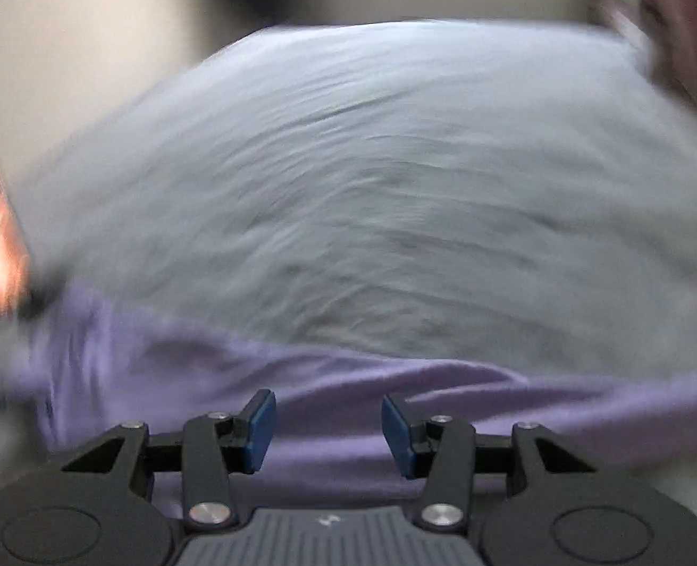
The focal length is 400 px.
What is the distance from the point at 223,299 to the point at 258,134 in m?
0.334

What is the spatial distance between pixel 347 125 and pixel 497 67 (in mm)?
381

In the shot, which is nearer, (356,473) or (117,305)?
(356,473)

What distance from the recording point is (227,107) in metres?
0.697

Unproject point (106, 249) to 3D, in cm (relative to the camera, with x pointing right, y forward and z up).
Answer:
(-27.5, 39.0, 4.2)

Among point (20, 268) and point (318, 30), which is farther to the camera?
point (318, 30)

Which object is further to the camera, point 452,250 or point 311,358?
point 452,250

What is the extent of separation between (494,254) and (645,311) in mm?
122

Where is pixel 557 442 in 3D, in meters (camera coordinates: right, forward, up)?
(0.051, 0.079, -0.037)

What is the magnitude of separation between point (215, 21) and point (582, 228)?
2.429m

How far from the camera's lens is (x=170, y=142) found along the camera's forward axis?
0.614m

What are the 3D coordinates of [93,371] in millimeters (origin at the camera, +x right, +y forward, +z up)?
(-190, 246, -65)

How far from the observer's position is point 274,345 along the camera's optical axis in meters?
0.251

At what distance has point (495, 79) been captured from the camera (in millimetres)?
584

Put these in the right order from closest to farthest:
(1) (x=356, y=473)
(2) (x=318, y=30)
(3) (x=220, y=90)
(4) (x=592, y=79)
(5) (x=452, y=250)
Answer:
(1) (x=356, y=473) → (5) (x=452, y=250) → (4) (x=592, y=79) → (3) (x=220, y=90) → (2) (x=318, y=30)

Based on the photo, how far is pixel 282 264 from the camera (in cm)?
30.9

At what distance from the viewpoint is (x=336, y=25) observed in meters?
2.208

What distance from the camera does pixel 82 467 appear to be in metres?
0.059

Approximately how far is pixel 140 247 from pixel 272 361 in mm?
238

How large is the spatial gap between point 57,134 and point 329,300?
1846 mm

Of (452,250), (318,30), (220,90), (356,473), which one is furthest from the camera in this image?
(318,30)

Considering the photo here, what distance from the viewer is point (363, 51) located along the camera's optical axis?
873 mm

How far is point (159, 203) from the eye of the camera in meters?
0.442
